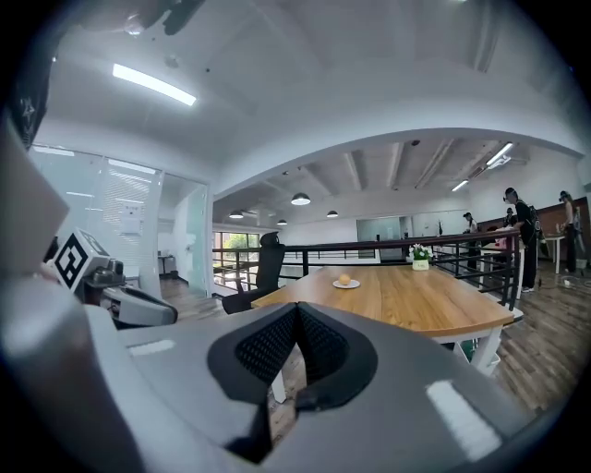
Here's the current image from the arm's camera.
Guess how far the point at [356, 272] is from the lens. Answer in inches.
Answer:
40.1 inches.
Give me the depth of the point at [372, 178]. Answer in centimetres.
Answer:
498.4 centimetres.
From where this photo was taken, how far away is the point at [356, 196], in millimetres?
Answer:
5850 millimetres.
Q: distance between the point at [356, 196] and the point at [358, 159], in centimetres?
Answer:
215.2 centimetres.
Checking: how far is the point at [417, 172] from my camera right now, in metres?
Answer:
3.739 metres.
